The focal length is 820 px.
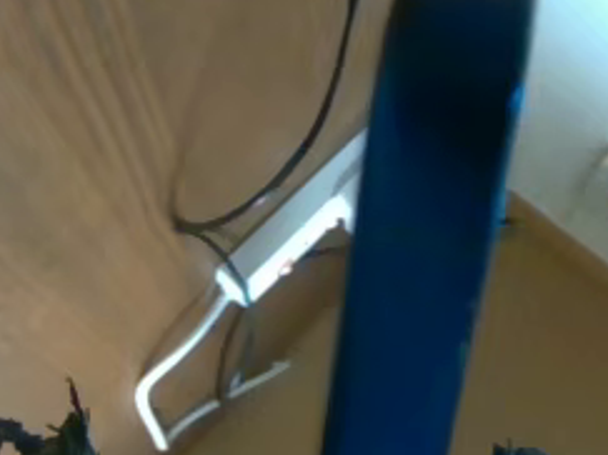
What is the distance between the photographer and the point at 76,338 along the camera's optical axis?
50.4 cm

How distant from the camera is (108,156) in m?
0.389

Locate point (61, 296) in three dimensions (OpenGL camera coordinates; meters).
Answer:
(-0.134, -0.038, -0.450)

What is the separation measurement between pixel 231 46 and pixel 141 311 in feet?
0.721

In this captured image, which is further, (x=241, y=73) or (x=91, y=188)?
(x=241, y=73)

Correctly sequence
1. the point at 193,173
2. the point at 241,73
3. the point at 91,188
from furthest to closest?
the point at 193,173 > the point at 241,73 > the point at 91,188

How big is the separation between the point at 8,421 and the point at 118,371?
10.5 cm

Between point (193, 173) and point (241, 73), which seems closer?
point (241, 73)

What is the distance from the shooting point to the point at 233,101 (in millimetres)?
447

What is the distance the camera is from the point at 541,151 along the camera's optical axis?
0.944 m

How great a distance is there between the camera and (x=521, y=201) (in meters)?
1.070

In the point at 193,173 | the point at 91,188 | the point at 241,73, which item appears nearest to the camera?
the point at 91,188

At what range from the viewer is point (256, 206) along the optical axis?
58.2 cm

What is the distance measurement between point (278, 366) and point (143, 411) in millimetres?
293

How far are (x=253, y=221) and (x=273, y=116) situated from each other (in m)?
0.118

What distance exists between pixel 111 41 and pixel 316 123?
0.813 ft

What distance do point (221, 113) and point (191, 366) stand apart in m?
0.338

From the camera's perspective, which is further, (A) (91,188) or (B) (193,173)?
(B) (193,173)

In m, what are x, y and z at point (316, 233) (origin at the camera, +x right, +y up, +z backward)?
(0.010, -0.005, -0.639)

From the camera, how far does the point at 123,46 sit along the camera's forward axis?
33.9 cm

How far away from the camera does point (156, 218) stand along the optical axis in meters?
0.474

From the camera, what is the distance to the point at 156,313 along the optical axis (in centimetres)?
57.9

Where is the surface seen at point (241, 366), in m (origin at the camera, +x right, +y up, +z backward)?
(-0.066, -0.145, -0.860)
